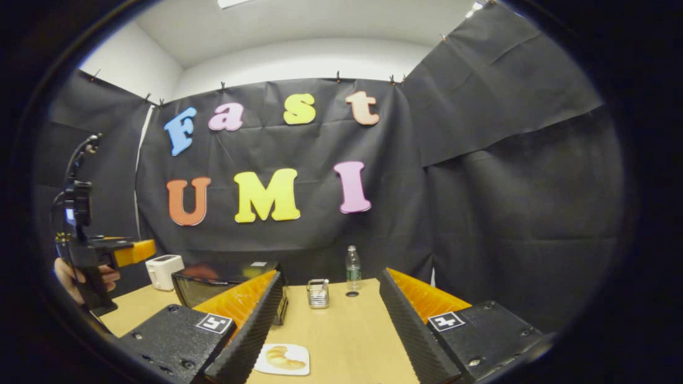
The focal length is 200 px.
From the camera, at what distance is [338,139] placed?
113.1 centimetres

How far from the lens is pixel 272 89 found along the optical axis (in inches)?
46.07

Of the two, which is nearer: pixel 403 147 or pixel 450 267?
pixel 450 267

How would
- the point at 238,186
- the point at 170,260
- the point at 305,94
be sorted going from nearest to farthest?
the point at 170,260 → the point at 238,186 → the point at 305,94

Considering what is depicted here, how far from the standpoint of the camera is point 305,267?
3.149ft

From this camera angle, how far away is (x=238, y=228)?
0.943 m

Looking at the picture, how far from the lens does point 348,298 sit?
0.670m

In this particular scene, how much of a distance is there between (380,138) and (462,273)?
0.961m

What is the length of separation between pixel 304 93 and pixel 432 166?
0.987 m

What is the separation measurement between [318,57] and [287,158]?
5.241 feet

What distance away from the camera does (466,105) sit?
71.9 centimetres

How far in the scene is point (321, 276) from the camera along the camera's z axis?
3.147 ft

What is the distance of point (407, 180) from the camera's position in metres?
1.091

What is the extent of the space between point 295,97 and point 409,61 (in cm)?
176.9

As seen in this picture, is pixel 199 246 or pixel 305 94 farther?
pixel 305 94

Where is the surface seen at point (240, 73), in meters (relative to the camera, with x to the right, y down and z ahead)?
(-1.056, -1.482, 1.566)

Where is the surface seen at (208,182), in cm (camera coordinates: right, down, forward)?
(-76.0, -6.7, 95.5)

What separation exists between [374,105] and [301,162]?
0.675 m

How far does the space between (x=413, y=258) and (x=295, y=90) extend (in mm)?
1432

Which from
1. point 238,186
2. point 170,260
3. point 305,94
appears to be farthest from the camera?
point 305,94

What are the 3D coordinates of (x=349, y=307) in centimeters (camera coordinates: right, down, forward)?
(3.6, 46.4, 59.2)

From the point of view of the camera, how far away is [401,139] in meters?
1.158

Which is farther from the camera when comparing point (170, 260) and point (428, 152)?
point (428, 152)
